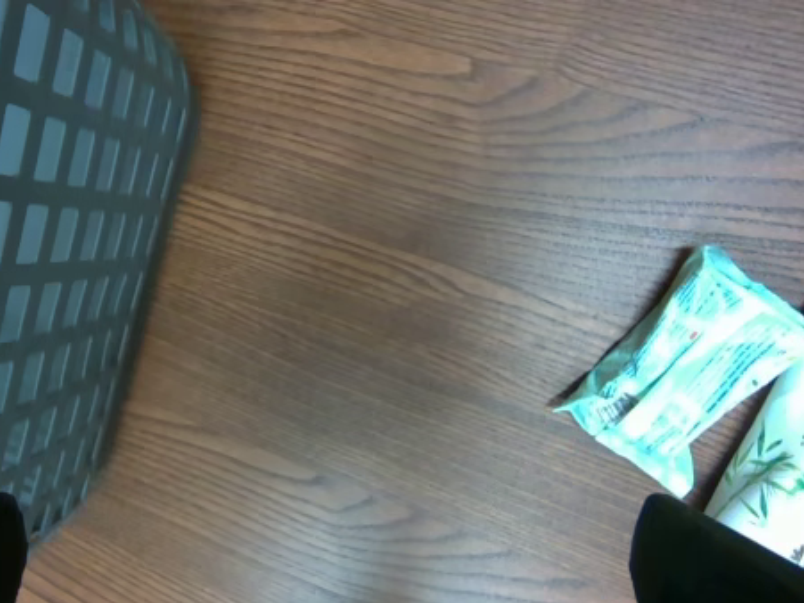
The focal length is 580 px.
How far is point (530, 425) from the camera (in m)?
0.363
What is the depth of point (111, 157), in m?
0.292
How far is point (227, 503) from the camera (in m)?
0.421
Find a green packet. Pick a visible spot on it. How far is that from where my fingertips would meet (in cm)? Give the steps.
Where the fingertips would meet: at (312, 528), depth: about 9.5 cm
Green packet: at (721, 336), depth: about 30.5 cm
Ahead = object depth - fingertip depth = 30.5 - 9.5 = 21.0 cm
Right of the fingertips: about 21.5 cm
Down from the fingertips: about -2.7 cm
Distance = sqrt(ahead^2 + right^2 + down^2) = sqrt(21.0^2 + 21.5^2 + (-2.7)^2) = 30.2 cm
